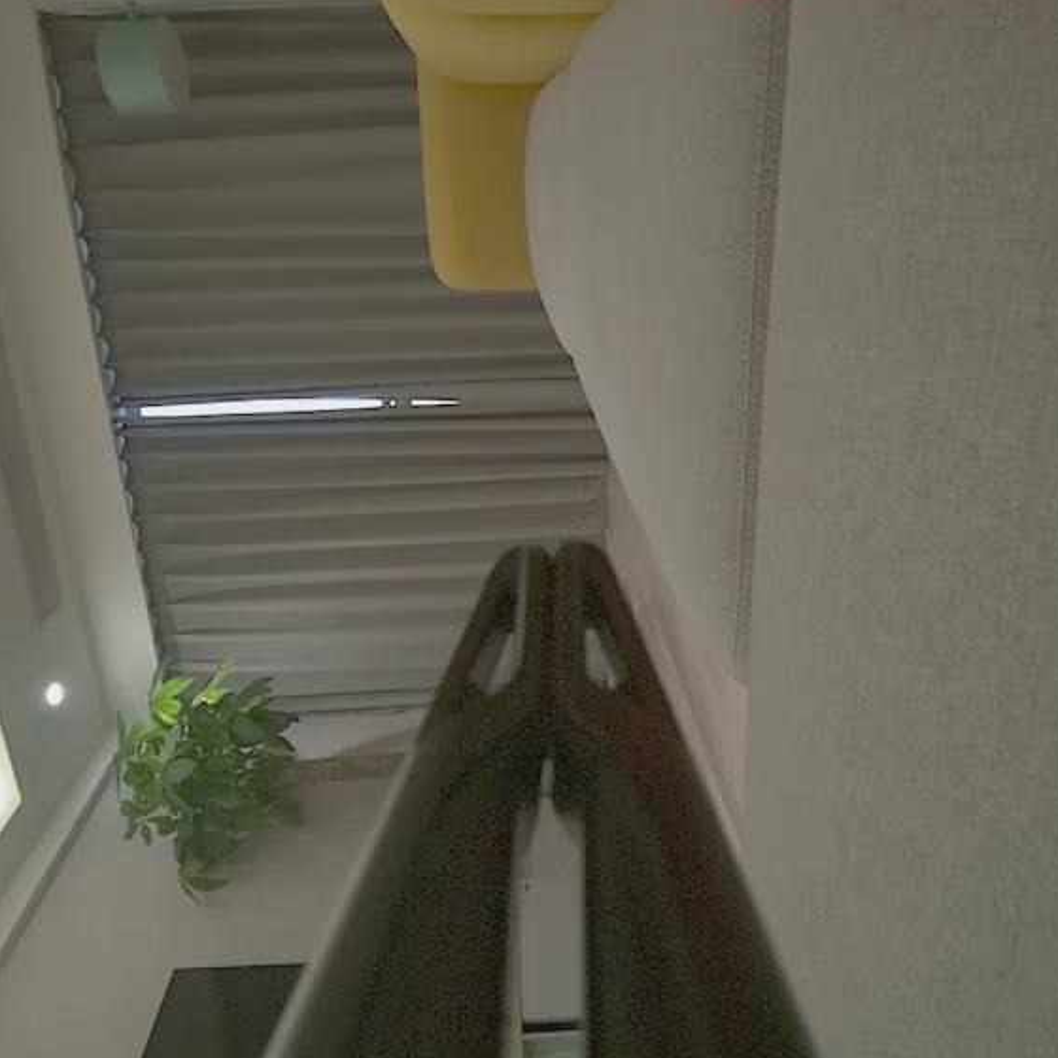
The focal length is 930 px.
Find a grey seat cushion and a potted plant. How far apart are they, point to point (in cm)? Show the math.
Grey seat cushion: pixel (662, 108), depth ≈ 65.9 cm
Potted plant: pixel (201, 760), depth ≈ 331.7 cm
Offset in the image plane ≈ 178.4 cm
Depth offset = 331.7 - 65.9 = 265.8 cm
Total distance = √(offset in the image plane² + depth offset²) = √(178.4² + 265.8²) = 320.1 cm
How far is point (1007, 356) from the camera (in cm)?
19.5
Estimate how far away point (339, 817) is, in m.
3.64
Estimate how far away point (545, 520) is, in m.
3.98
